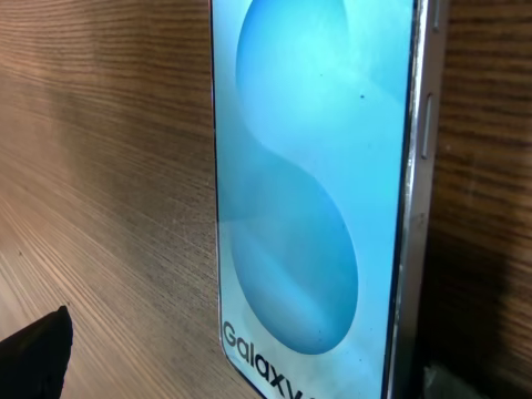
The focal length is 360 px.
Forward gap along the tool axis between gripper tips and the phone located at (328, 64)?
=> Estimated 1.5 cm.
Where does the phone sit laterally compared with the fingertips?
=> About 2.4 cm right.
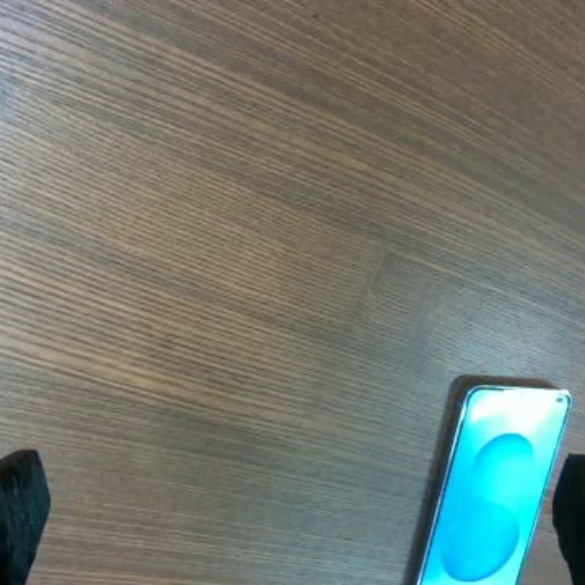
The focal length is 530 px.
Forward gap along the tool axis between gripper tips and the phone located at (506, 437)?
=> Estimated 15.3 cm.
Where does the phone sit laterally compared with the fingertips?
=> About 10.8 cm right.
